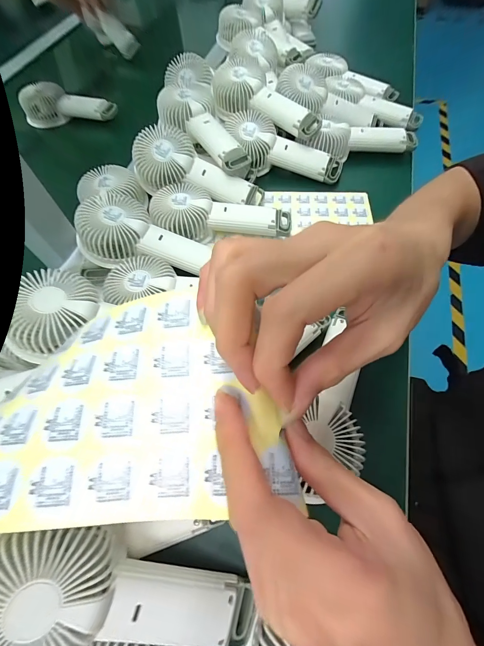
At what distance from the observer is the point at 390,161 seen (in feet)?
1.456

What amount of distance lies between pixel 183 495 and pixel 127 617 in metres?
0.126

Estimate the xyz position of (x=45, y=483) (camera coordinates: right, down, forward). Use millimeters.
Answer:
(-86, 70, 126)

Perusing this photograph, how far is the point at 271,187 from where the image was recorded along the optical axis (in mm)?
445

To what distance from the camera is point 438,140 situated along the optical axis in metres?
1.541

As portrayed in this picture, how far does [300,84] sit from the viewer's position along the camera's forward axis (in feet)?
1.433

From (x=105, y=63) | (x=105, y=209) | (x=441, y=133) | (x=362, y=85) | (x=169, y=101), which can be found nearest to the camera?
(x=105, y=209)

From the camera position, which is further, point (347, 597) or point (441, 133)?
point (441, 133)

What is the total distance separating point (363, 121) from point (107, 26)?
0.617m

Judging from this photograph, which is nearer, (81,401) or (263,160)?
(81,401)

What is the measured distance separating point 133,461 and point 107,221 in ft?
0.915

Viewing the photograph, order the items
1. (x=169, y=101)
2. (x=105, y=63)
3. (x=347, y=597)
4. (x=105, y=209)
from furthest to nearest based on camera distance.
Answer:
(x=105, y=63)
(x=169, y=101)
(x=105, y=209)
(x=347, y=597)

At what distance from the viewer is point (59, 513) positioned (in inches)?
4.82

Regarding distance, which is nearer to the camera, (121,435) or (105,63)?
(121,435)

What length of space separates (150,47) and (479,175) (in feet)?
4.822

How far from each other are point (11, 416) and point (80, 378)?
40mm

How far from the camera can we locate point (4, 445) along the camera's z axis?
5.34 inches

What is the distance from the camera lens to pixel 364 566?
102 mm

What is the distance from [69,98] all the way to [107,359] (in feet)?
2.031

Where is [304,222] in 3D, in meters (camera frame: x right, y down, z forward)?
(0.085, -0.137, 0.392)

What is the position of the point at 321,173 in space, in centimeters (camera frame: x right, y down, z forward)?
(11.6, -21.8, 41.7)

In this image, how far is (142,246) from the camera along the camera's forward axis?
0.330 m

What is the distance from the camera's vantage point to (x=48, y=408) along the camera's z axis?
0.141 metres
